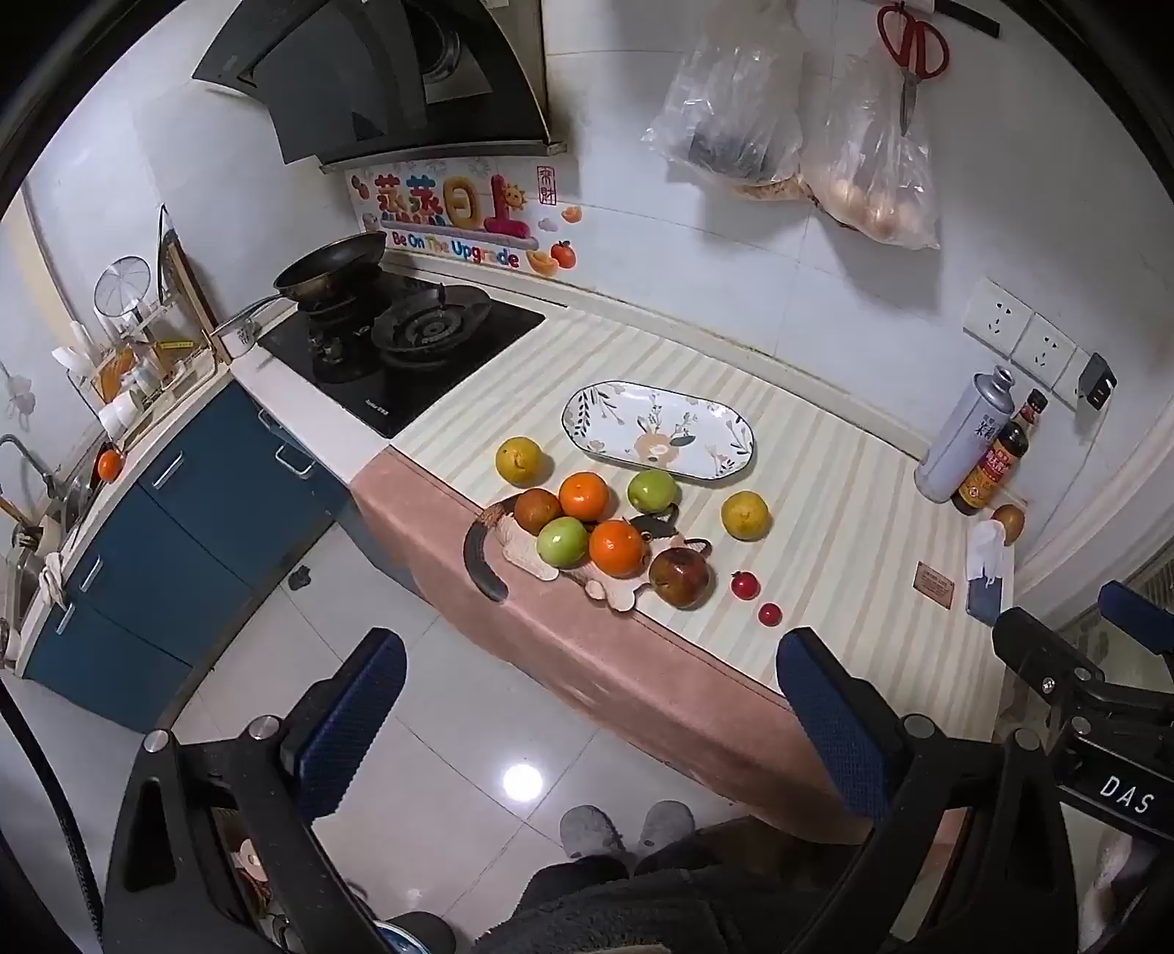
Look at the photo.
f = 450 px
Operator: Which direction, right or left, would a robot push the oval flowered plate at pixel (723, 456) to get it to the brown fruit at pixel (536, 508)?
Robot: Left
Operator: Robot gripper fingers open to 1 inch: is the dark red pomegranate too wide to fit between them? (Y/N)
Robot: Y
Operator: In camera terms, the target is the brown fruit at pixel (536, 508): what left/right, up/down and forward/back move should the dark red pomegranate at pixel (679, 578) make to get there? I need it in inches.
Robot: Left by 6.2 inches, then up by 2.8 inches, then forward by 2.5 inches
